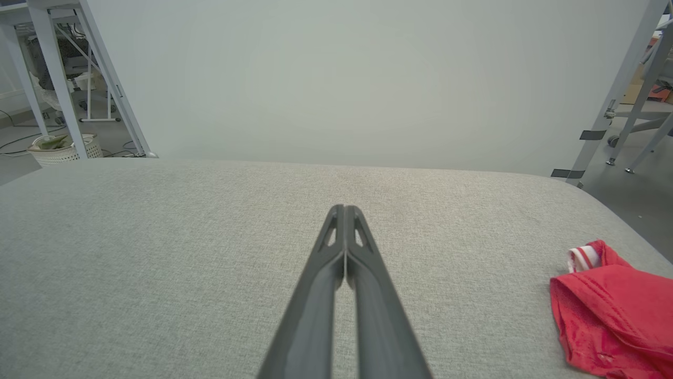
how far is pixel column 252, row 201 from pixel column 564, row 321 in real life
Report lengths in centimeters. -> 35 centimeters
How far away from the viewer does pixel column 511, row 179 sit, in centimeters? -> 42 centimeters
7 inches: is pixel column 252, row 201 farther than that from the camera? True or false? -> true
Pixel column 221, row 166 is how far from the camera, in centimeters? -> 48 centimeters
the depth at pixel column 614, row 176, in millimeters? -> 1244 millimeters
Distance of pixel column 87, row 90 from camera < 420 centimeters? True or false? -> true
